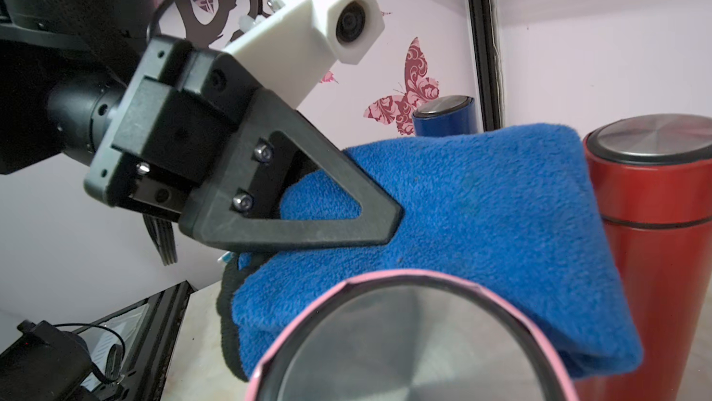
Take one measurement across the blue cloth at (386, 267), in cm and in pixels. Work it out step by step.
Real size: about 13.7 cm
Opposite edges: (244, 282), (607, 246)
Size in pixels = sqrt((607 - 244)^2 + (282 - 246)^2) = 365 px
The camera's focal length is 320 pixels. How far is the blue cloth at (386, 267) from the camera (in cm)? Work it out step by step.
Distance = focal length * real size / size in pixels = 320 * 13.7 / 365 = 12.0 cm
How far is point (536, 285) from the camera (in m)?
0.101
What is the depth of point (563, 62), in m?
0.559
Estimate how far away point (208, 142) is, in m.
0.136
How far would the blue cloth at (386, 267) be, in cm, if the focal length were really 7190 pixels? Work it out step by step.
Distance = focal length * real size / size in pixels = 7190 * 13.7 / 365 = 269.9 cm
